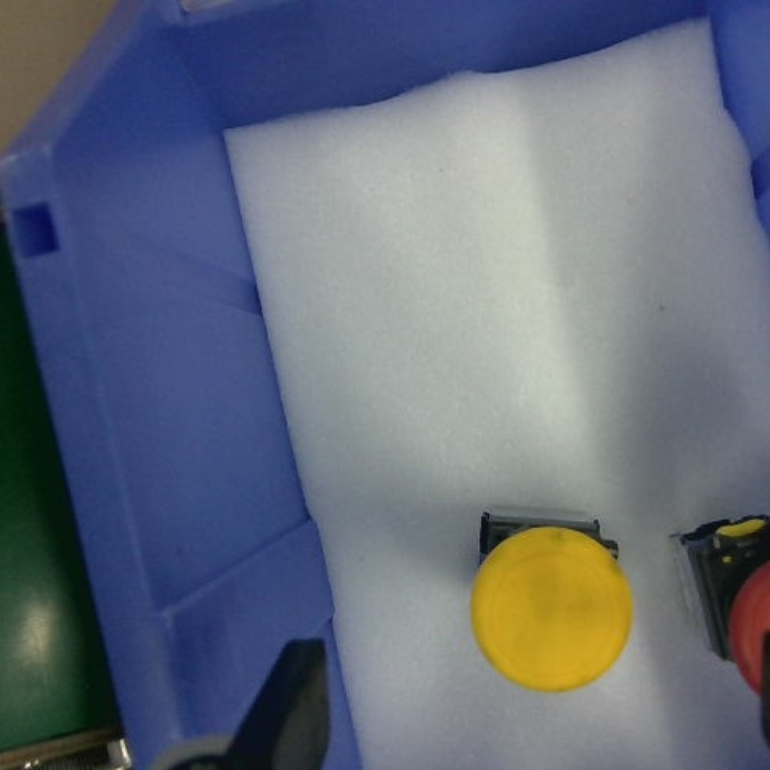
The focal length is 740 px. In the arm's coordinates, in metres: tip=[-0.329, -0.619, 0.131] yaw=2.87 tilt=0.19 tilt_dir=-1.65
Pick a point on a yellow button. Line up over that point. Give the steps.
Yellow button: pixel (551, 602)
Going straight down, the gripper lands at: (538, 637)
Gap right in the picture ≈ 0.003 m
Gap up in the picture ≈ 0.008 m
Picture right, in the arm's axes = (cos(yaw), sin(yaw)) = (cos(2.87), sin(2.87)) = (-0.963, 0.268)
Picture up, in the arm's axes = (-sin(yaw), cos(yaw)) = (-0.268, -0.963)
Move = gap right · picture right + gap up · picture up = 0.003 · (-0.963, 0.268) + 0.008 · (-0.268, -0.963) = (-0.005, -0.007) m
Target = tip + move = (-0.329, -0.619) + (-0.005, -0.007) = (-0.334, -0.626) m
Distance to move = √((-0.005)² + (-0.007)²) = 0.009 m
Lined up before the move (within 0.02 m)? 0.009 < 0.02, so yes
